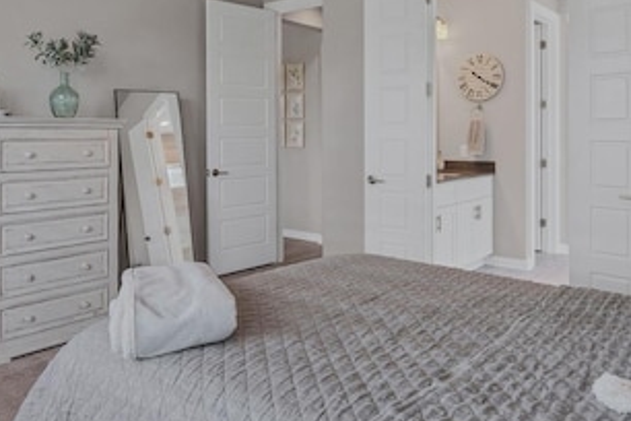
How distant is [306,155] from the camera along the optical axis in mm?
7291

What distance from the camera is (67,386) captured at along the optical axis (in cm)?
155

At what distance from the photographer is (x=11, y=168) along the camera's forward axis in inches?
127

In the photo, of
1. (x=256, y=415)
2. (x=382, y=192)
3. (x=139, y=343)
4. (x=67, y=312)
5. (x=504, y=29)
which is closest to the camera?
(x=256, y=415)

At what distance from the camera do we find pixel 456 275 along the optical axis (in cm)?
244

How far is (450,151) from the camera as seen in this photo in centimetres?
620

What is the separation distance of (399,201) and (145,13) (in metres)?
2.40

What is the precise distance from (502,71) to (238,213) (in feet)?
9.44

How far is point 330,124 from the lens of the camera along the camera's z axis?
456 centimetres

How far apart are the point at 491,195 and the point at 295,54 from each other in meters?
2.93

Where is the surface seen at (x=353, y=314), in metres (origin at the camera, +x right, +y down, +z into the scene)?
(0.11, 0.31, 1.88)

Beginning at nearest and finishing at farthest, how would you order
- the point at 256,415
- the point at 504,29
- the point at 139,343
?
the point at 256,415, the point at 139,343, the point at 504,29

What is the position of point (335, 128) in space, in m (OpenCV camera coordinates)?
(0.14, -0.63, 4.54)

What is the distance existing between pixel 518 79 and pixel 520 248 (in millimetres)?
1594

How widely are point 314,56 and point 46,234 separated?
451 cm

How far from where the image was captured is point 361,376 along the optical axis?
4.55ft

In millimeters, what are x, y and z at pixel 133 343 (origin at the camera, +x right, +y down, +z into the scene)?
(-450, 322, 1481)

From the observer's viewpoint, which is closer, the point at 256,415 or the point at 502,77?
the point at 256,415

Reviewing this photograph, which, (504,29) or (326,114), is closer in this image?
(326,114)

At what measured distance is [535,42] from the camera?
5905 mm

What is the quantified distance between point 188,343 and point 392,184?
279 cm

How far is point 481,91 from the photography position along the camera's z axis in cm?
590
